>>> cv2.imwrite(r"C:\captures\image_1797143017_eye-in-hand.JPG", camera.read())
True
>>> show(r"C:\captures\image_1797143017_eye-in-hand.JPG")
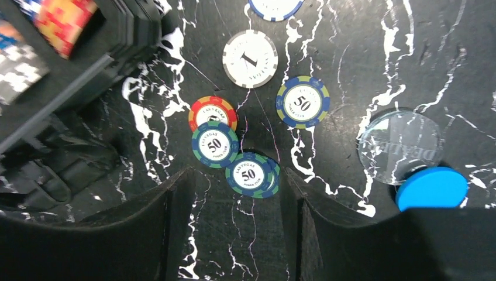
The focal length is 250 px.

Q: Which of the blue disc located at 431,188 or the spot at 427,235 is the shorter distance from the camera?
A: The spot at 427,235
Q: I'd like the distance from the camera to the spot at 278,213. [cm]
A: Around 23.1 centimeters
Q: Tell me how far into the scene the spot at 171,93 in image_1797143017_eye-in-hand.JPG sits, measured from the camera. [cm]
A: Around 20.5 centimeters
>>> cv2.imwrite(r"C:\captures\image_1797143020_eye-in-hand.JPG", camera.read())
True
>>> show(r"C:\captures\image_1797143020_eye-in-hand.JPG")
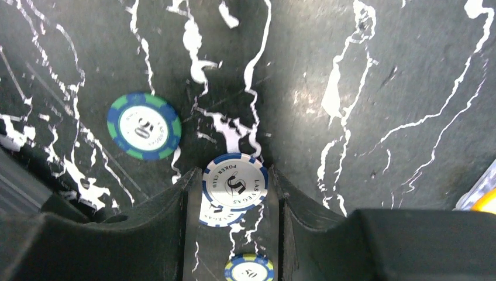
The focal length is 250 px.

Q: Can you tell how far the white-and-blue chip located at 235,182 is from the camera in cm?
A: Around 15.0 centimeters
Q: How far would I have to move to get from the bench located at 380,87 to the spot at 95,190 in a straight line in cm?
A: Around 18.0 centimeters
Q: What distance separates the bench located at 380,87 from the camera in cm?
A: Around 12.9 centimeters
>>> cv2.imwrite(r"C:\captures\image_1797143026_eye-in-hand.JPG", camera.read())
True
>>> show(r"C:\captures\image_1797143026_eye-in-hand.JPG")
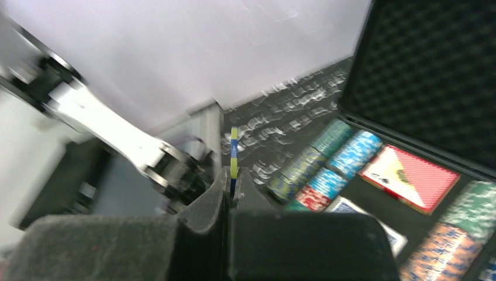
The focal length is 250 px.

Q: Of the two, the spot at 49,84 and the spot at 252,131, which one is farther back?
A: The spot at 252,131
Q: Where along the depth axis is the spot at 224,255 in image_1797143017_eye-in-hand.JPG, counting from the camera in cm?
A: Around 25.8 centimeters
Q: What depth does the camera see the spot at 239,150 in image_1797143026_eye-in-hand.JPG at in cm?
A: Around 59.0 centimeters
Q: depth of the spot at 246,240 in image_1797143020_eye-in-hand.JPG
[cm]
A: Around 18.4 centimeters
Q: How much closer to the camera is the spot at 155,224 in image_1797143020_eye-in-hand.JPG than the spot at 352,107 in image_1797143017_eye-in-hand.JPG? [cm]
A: 12.2 centimeters
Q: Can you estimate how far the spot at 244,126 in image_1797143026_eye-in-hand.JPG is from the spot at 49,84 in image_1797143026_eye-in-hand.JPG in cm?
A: Around 39.4 centimeters
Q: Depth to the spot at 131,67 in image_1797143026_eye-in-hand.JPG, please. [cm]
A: Around 64.6 centimeters
